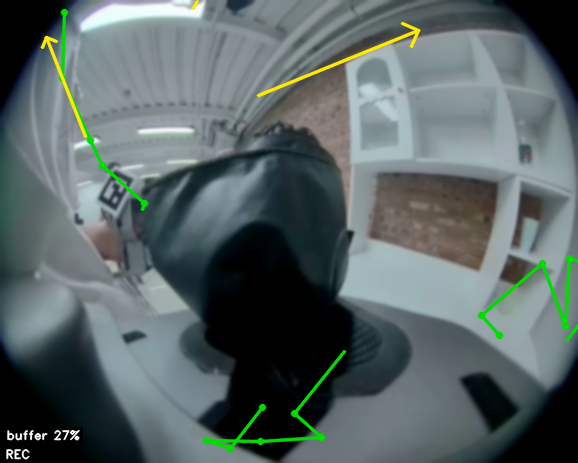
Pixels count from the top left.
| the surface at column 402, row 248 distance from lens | 66.6 cm |
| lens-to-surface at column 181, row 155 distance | 341.9 cm |
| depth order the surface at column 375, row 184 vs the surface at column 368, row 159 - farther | The surface at column 375, row 184 |
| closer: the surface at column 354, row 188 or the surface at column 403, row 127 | The surface at column 403, row 127 |
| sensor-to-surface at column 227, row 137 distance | 285.2 cm |
